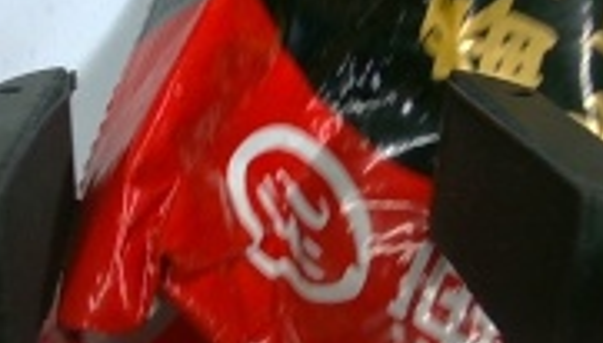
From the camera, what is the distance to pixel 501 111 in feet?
0.276

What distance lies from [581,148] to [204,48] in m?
0.046

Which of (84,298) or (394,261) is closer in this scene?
(84,298)

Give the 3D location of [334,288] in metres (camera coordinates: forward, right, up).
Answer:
(0.098, 0.004, -0.015)

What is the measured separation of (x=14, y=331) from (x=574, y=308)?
53mm

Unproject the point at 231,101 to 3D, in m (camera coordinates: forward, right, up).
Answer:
(0.097, -0.010, 0.009)

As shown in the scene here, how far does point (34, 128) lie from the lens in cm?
7.2

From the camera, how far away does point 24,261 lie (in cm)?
6.8

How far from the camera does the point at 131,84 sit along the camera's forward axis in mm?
97

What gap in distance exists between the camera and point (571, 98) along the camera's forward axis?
4.77 inches

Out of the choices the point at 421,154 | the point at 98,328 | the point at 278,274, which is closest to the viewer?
the point at 98,328

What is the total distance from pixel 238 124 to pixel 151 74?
0.53 inches

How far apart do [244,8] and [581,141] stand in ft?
0.151

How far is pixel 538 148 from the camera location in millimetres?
75

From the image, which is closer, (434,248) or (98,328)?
(98,328)

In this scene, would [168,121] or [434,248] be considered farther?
[434,248]

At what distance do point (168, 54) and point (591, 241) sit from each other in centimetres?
5.5

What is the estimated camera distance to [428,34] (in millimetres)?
121

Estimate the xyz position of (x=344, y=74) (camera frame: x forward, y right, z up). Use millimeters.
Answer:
(111, 6, 15)

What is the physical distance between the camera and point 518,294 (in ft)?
0.262

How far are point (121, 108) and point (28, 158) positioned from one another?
0.024 metres

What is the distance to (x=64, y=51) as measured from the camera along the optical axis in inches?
5.00

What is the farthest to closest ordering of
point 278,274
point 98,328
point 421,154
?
point 421,154 → point 278,274 → point 98,328
